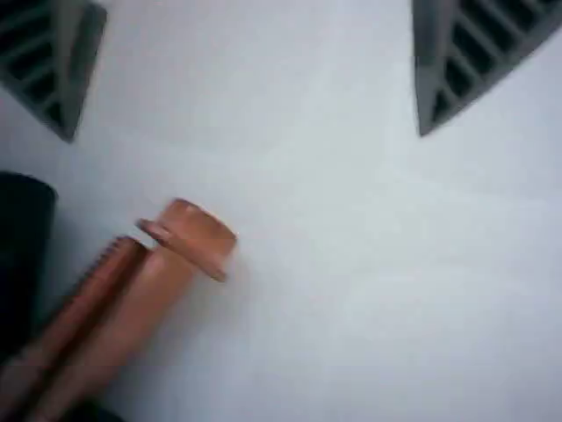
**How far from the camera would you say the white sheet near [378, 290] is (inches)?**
8 inches

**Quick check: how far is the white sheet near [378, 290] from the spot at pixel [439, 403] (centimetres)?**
9 centimetres

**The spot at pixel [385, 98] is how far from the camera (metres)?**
0.17 metres

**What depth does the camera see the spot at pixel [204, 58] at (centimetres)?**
16 centimetres

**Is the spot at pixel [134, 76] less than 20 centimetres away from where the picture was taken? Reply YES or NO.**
YES

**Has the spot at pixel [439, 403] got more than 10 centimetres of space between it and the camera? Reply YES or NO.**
YES

